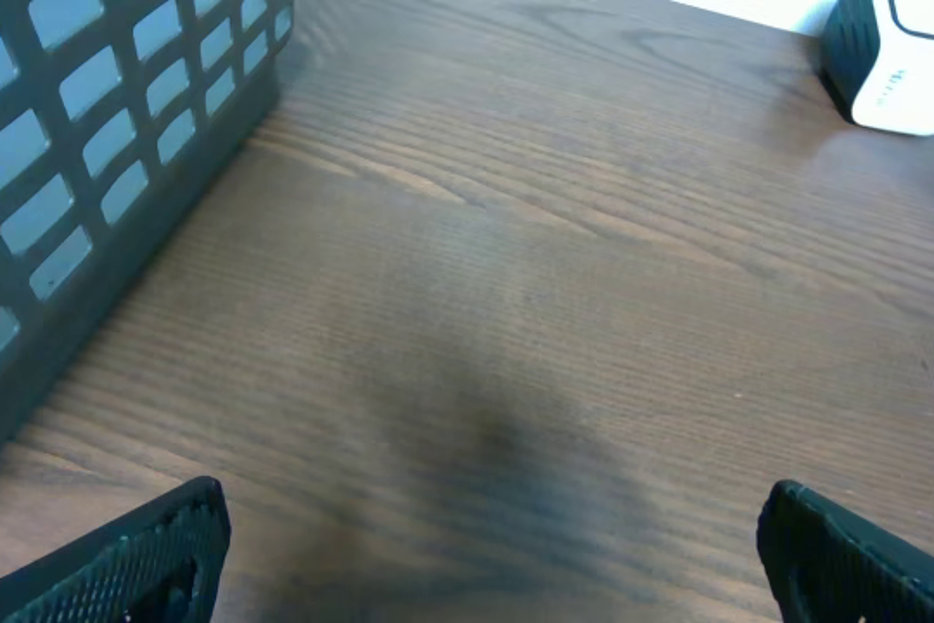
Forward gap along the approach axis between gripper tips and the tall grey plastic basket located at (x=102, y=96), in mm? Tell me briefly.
About 112 mm, forward only.

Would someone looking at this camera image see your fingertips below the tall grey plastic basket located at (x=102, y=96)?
Yes.

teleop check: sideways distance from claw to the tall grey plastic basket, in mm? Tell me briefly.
Probably 119 mm left.

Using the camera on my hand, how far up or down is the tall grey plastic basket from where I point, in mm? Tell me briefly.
That's 57 mm up, gripper frame.

